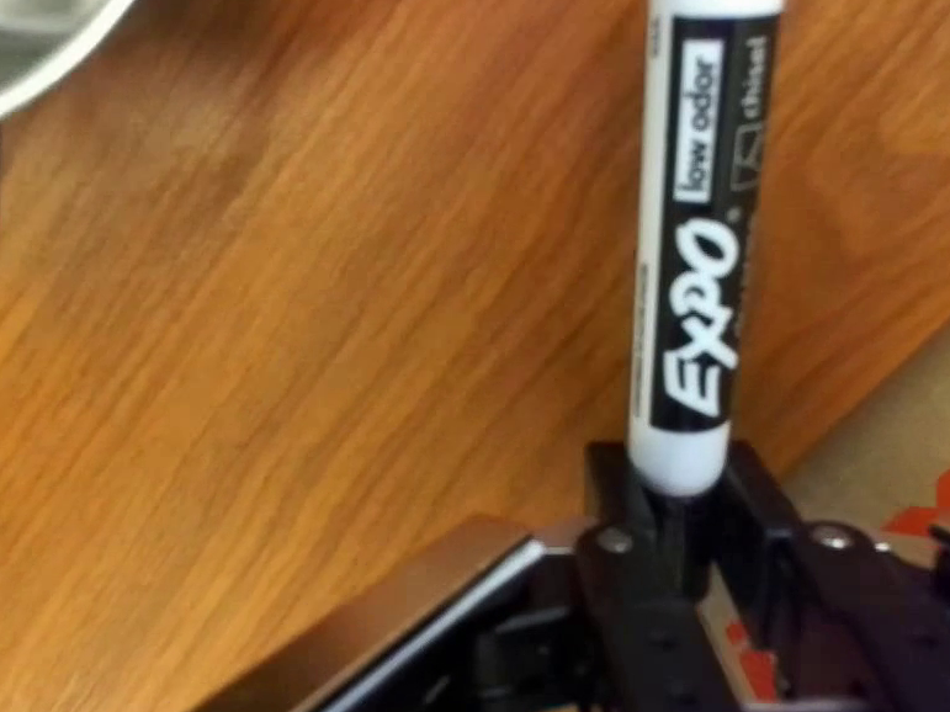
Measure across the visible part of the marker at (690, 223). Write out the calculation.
True size: about 1.6 cm
Edge pixels: (639, 221), (751, 226)
Size in pixels = sqrt((751 - 639)^2 + (226 - 221)^2) = 112 px
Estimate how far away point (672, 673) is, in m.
0.09
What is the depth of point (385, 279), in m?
0.17
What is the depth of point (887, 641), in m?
0.10
